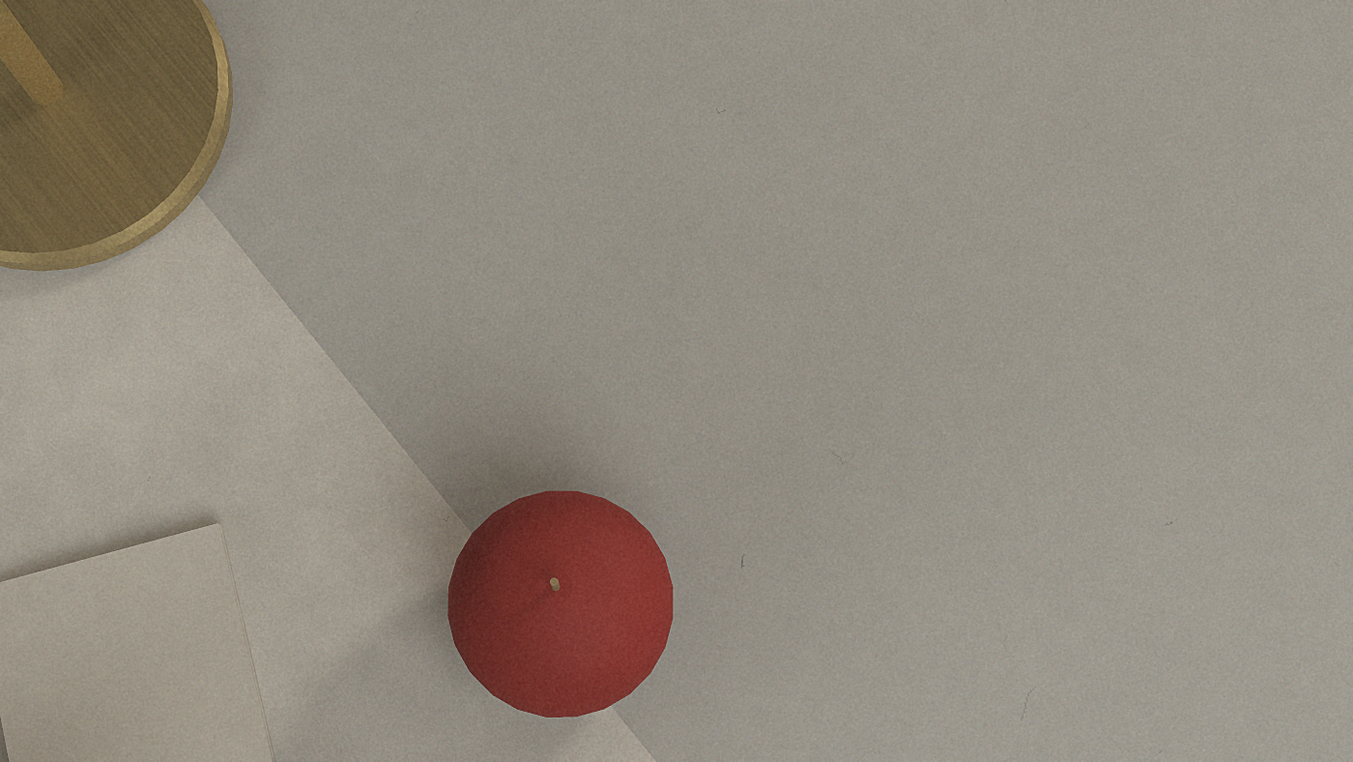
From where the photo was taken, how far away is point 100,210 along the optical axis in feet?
2.31

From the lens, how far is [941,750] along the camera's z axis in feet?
2.21

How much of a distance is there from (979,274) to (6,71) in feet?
1.15

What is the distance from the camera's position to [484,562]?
2.058 ft

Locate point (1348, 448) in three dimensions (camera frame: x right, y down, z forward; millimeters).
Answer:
(232, 23, 700)

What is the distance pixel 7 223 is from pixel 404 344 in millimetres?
143

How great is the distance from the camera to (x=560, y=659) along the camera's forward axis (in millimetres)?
618

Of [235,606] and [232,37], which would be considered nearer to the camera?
[235,606]

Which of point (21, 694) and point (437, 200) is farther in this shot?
point (437, 200)

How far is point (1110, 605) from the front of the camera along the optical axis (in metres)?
0.69

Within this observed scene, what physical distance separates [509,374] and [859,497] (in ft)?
0.42

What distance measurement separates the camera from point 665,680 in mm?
678

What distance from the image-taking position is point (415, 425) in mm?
700

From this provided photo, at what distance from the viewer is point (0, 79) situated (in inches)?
28.18

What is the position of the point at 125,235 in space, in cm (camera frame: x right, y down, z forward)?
(-19.1, -5.0, 70.3)

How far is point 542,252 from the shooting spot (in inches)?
28.18

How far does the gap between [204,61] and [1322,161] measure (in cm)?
40.1

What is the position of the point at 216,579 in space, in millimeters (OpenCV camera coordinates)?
(-153, 66, 677)

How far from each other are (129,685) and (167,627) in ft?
0.07

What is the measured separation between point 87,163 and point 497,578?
221mm

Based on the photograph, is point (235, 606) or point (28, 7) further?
point (28, 7)
